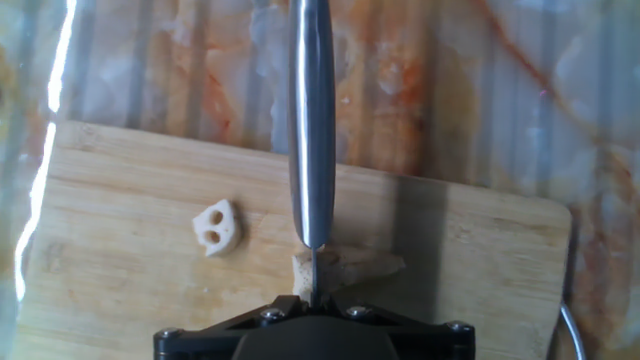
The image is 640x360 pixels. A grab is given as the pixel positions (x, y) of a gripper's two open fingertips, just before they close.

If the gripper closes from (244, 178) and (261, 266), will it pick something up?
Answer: No

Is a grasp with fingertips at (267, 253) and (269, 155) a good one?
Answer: No

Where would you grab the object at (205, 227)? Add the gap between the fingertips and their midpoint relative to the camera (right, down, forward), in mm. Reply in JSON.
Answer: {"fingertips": [[212, 184], [230, 273]], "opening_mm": 57, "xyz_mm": [-64, 33, 285]}

